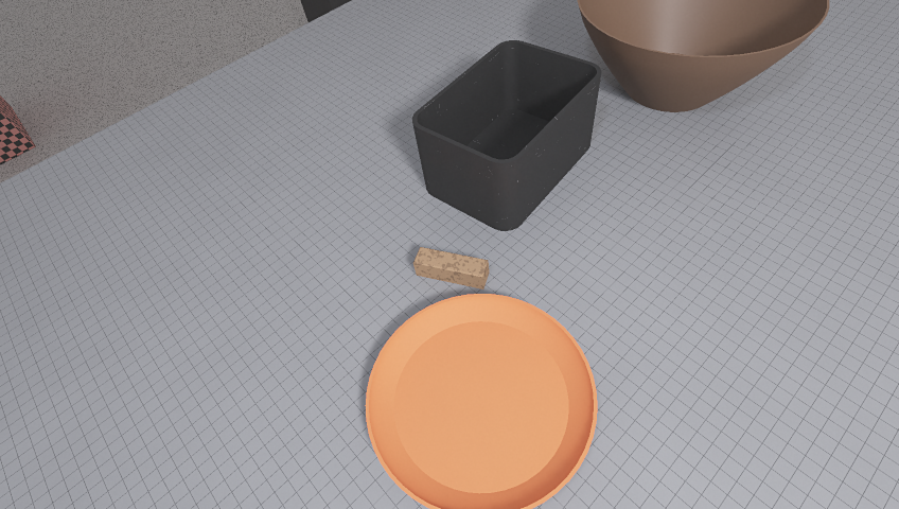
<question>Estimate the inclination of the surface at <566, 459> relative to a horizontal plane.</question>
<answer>40 degrees</answer>
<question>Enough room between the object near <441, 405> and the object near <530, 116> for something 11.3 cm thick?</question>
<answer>No</answer>
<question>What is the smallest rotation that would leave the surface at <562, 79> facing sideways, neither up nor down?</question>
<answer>0 degrees</answer>
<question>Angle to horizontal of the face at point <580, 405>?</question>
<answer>39 degrees</answer>
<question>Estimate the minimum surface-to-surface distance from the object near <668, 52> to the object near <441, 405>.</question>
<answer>20.0 cm</answer>
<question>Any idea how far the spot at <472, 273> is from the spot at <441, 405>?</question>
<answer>8.9 cm</answer>
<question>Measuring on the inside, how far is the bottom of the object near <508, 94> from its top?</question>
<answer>6.5 cm</answer>
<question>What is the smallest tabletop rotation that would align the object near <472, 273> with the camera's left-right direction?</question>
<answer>18 degrees</answer>
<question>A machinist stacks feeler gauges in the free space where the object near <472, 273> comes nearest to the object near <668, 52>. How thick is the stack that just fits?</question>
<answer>18.7 cm</answer>
